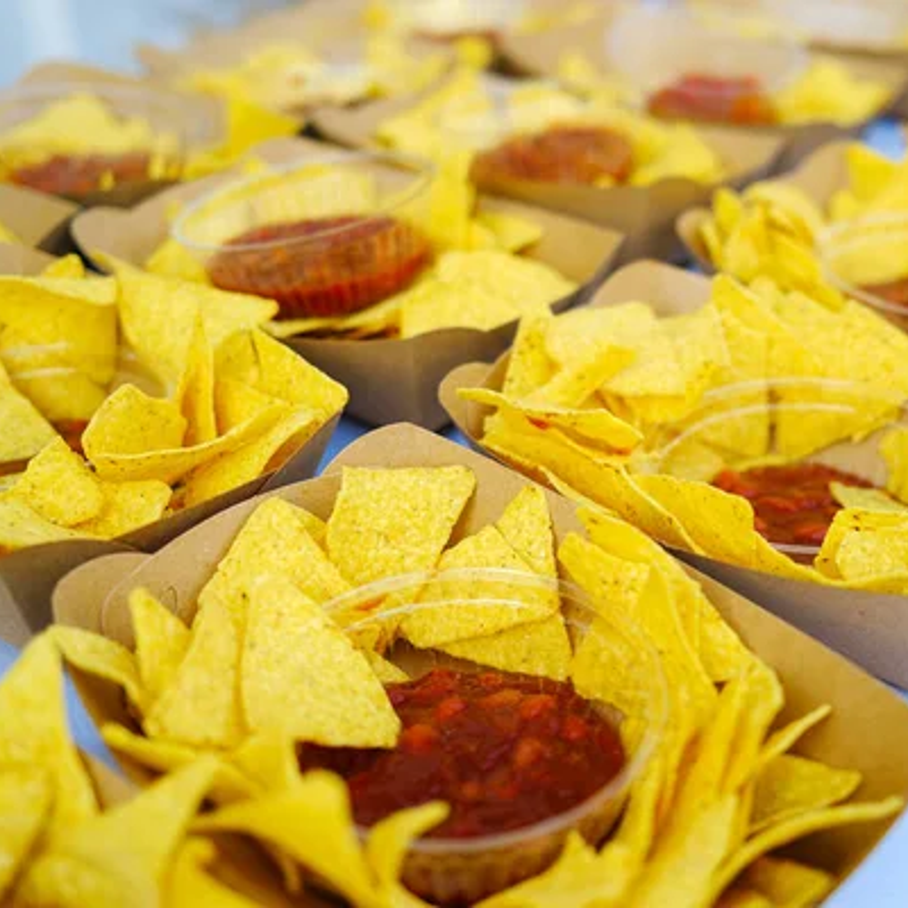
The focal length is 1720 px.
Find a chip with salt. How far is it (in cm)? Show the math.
Pixel: (30, 732)
Opposite edges: (10, 670), (62, 822)
Size in pixels = √((62 − 10)² + (822 − 670)²) = 161 px
True size ≈ 2.8 cm
Distance = focal length × true size / size in pixels = 1720 × 2.8 / 161 = 29.9 cm
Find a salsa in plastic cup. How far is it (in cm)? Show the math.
Pixel: (498, 729)
Opposite edges: (489, 893), (507, 570)
Size in pixels = √((507 − 489)² + (893 − 570)²) = 324 px
True size ≈ 6.0 cm
Distance = focal length × true size / size in pixels = 1720 × 6.0 / 324 = 31.9 cm
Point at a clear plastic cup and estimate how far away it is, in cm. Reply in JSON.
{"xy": [802, 441], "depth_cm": 44.2}
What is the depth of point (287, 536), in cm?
35.2
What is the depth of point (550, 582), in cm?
35.4
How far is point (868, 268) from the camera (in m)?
0.52
